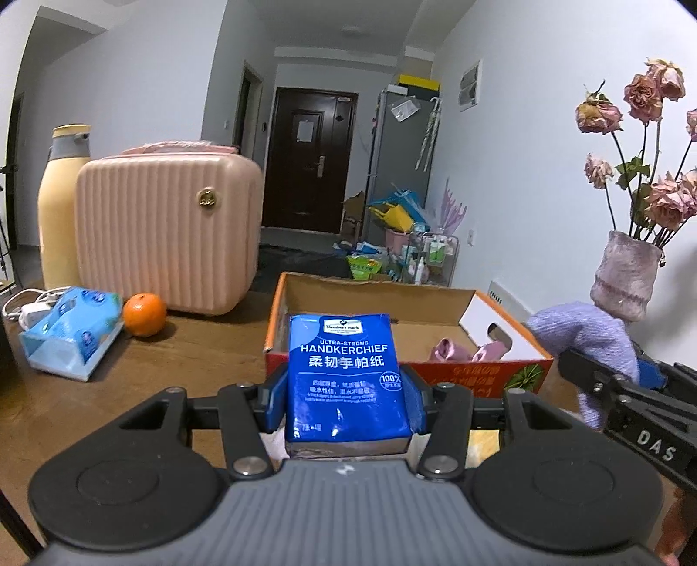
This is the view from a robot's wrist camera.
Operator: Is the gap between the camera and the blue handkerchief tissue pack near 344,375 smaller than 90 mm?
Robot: no
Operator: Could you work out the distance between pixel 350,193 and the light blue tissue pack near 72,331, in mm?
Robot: 4641 mm
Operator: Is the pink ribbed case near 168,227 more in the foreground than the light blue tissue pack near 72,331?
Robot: no
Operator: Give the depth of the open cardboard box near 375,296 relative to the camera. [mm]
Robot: 518 mm
